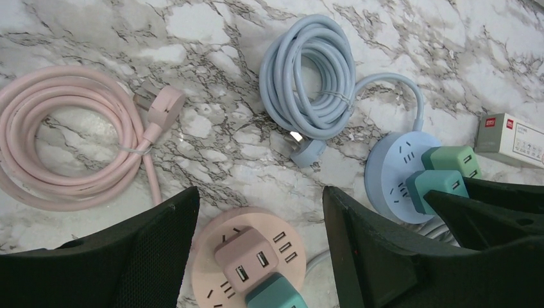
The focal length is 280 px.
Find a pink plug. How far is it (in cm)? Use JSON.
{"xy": [247, 256], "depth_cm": 20.4}
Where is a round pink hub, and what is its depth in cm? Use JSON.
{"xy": [212, 247], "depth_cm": 24.1}
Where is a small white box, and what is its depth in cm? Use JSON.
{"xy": [513, 138], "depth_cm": 37.3}
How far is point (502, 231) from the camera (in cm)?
21.0
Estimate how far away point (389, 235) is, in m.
0.081
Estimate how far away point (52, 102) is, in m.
0.213
